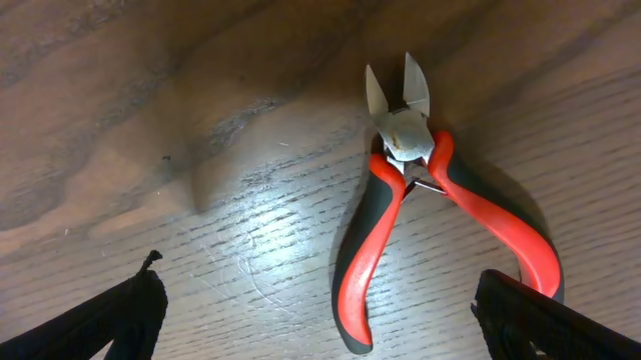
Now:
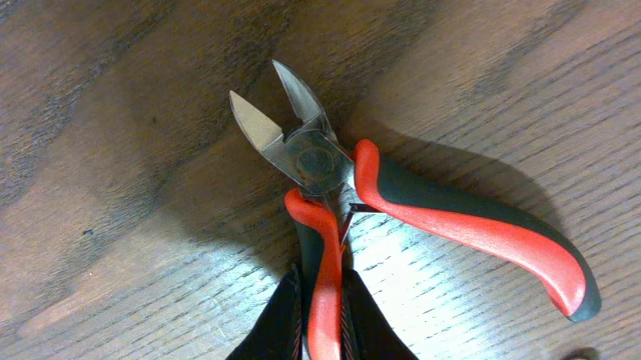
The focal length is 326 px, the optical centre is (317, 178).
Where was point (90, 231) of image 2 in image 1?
[168, 157]
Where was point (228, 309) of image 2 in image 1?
[258, 246]
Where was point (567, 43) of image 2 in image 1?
[567, 76]
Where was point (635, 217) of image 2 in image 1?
[603, 229]
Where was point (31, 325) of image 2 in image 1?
[100, 228]
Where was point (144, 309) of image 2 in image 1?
[191, 232]
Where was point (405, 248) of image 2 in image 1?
[412, 220]
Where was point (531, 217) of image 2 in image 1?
[517, 207]
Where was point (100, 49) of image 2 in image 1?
[218, 17]
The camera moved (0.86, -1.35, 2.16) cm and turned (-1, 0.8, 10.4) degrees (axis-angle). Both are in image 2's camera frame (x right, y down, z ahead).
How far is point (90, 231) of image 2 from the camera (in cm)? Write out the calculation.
In image 1: (168, 157)
Lens distortion: small
Without the rotation = (168, 157) rotated by (1, -0.8, -10.4) degrees = (161, 179)
Shift in x = 161 - 90 = 71 px
Pixels from centre = 161 - 317 = -156 px
Depth = (focal length × move right - pixels from centre × move ahead) / shift = (326 × 0.86 - (-156) × 2.16) / 71 = (280.36 - (-336.96)) / 71 = 617.32 / 71 = 8.7 cm
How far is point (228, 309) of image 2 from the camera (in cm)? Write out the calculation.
In image 1: (258, 246)
Lens distortion: small
Without the rotation = (258, 246) rotated by (1, -0.8, -10.4) degrees = (266, 250)
Shift in y = 250 - 309 = -59 px
Pixels from centre = 250 - 178 = 72 px
Depth = (focal length × move down - pixels from centre × move ahead) / shift = (326 × (-1.35) - 72 × 2.16) / (-59) = (-440.1 - 155.52) / (-59) = -595.62 / (-59) = 10.1 cm
